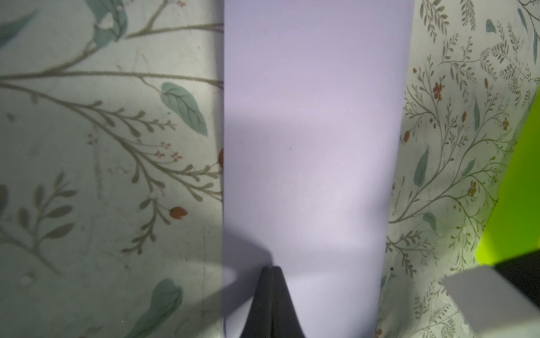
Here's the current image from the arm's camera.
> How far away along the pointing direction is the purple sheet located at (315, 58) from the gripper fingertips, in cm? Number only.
3.7
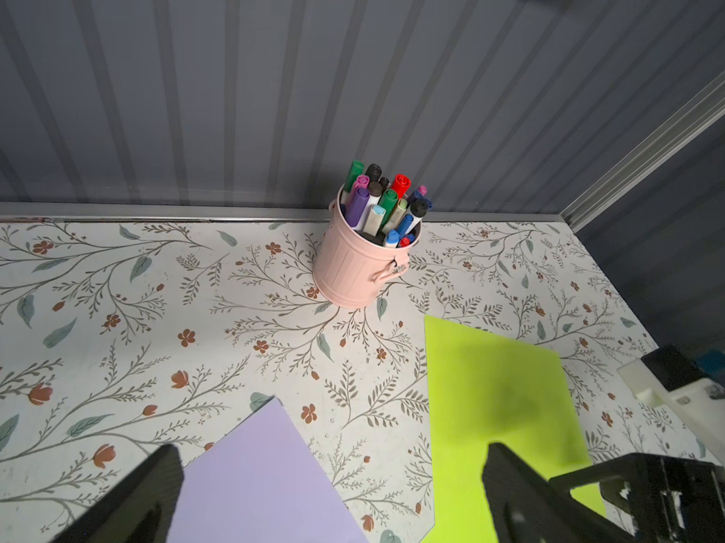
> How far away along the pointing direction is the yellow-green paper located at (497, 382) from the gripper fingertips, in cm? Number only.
23.7
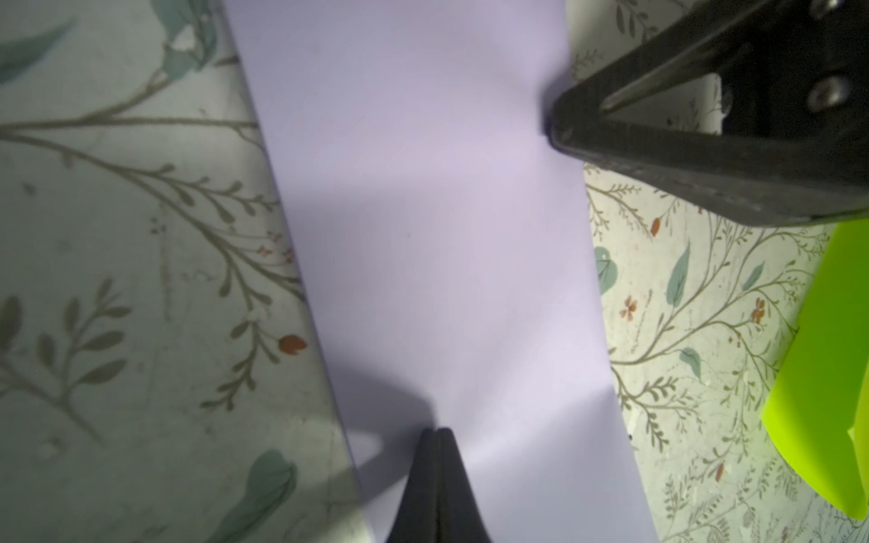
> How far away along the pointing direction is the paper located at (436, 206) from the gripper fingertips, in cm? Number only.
2.5
